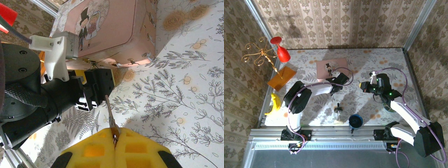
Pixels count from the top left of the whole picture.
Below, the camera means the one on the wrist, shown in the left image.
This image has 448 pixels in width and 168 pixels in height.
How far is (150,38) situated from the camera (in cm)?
26.4

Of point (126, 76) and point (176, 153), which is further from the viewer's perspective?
point (126, 76)

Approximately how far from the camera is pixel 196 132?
0.199 metres

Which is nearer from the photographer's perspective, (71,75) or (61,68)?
(61,68)

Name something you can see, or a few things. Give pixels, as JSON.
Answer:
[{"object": "key", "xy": [110, 114]}]

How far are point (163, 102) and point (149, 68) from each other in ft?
0.245

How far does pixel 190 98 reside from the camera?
0.217 m

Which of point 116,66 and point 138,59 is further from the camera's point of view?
point 116,66

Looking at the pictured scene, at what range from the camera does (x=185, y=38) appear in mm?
248

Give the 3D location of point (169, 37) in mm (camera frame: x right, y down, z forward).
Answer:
(112, -91, 270)

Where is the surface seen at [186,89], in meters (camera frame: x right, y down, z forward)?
(0.121, 0.009, 0.224)

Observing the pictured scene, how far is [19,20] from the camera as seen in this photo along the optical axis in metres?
0.670

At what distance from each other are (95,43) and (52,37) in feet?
0.270

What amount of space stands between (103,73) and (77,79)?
0.046 meters

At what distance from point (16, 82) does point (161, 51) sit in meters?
0.247

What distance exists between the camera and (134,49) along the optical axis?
230 millimetres

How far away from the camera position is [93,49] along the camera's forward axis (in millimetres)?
271

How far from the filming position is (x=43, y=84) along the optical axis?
20.6cm
